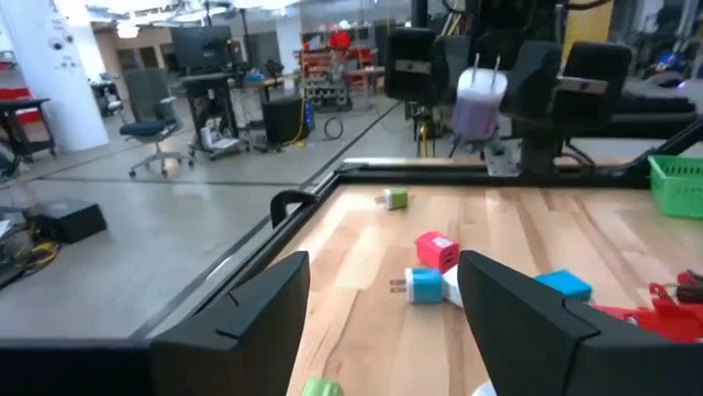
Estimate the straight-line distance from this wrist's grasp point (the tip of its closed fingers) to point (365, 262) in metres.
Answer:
0.341

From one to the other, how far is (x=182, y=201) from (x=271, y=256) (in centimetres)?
294.1

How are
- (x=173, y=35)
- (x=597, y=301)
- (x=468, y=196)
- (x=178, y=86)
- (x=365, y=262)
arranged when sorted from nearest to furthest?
(x=597, y=301) → (x=365, y=262) → (x=468, y=196) → (x=173, y=35) → (x=178, y=86)

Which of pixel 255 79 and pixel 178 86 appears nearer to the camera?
pixel 178 86

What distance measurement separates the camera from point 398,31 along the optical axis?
1.011 feet

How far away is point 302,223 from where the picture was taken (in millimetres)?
553

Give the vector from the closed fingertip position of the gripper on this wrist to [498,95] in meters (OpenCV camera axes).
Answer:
(0.081, -0.086, 0.114)

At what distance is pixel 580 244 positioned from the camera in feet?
1.433

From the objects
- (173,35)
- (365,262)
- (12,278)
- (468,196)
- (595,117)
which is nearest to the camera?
(595,117)

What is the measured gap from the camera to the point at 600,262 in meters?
0.400

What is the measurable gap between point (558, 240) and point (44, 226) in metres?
3.220

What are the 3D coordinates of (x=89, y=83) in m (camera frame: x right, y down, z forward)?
(-3.447, -1.533, 4.569)

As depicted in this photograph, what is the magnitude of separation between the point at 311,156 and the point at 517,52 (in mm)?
3758

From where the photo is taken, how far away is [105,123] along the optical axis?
519.2 cm

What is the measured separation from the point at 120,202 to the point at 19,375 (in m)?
3.733

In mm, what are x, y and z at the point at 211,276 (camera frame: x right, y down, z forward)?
(-789, 416, 1952)

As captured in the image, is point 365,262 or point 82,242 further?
point 82,242

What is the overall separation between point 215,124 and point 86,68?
2020 mm

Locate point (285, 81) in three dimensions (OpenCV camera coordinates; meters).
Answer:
(-0.946, -1.618, 4.825)

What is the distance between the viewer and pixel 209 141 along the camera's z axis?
4.185m

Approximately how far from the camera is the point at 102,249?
236.5cm

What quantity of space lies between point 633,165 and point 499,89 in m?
0.487

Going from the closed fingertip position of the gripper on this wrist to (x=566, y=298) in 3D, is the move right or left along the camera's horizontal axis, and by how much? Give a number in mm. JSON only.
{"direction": "right", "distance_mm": 34}

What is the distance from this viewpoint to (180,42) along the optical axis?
3.602m

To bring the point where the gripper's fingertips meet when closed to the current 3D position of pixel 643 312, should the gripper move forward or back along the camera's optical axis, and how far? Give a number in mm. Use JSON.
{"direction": "forward", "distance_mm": 118}

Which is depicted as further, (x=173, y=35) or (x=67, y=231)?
(x=173, y=35)

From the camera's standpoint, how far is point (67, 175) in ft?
13.451
